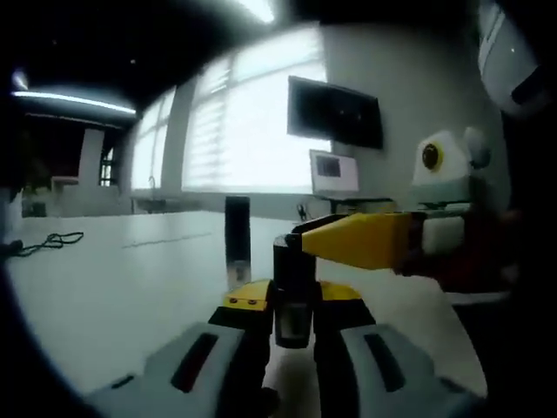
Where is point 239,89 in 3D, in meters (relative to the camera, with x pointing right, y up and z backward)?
(-0.466, 1.158, -1.617)

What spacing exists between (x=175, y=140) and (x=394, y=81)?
2551 mm

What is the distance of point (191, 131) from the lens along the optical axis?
1.931 m

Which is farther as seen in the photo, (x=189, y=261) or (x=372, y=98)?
(x=372, y=98)

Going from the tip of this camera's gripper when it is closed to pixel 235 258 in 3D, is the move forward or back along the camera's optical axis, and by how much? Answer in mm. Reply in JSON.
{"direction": "forward", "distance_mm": 79}

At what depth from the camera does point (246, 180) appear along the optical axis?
158.3 cm

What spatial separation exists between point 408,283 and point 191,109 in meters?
2.599

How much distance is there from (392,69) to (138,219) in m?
1.878

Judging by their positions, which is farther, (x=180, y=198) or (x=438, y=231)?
(x=180, y=198)

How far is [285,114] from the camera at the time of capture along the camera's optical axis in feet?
4.641

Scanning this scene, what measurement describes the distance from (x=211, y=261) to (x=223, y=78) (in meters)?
2.168

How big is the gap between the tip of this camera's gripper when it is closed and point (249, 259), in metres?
0.098

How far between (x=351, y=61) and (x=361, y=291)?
160.1 cm

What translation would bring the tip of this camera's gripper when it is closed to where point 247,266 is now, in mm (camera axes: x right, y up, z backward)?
(-42, -28, -85)

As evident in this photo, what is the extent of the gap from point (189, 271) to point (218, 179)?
5.235 feet

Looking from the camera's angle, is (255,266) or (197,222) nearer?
(255,266)

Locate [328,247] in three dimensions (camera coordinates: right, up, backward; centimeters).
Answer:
(2.1, -2.2, -8.5)

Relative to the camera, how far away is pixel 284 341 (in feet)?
0.301

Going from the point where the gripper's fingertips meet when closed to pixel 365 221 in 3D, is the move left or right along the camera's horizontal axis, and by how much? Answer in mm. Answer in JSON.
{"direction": "right", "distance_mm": 41}

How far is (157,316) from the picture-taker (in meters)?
0.131

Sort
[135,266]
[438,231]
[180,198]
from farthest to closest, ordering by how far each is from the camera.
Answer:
[180,198], [135,266], [438,231]

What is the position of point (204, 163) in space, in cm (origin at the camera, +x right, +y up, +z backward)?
(-86.9, 41.0, -182.5)

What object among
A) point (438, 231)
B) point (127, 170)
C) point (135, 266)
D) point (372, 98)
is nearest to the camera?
point (438, 231)

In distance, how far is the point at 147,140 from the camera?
248.8 centimetres

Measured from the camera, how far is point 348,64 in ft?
3.673

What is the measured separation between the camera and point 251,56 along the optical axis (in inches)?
61.47

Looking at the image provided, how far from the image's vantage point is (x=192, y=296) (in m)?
0.186
